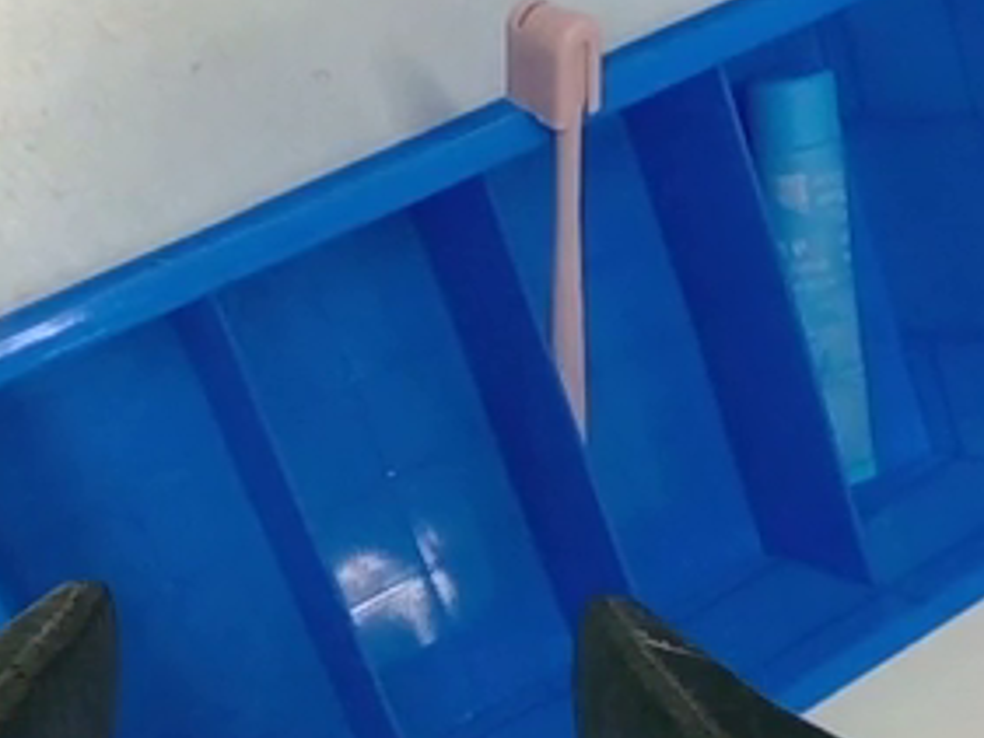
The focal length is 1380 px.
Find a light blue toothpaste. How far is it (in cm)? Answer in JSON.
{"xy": [821, 278], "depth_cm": 46.1}
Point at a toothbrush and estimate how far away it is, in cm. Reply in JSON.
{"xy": [558, 239], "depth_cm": 37.7}
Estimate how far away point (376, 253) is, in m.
0.43
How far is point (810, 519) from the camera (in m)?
0.46
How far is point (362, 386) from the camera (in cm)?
43.7
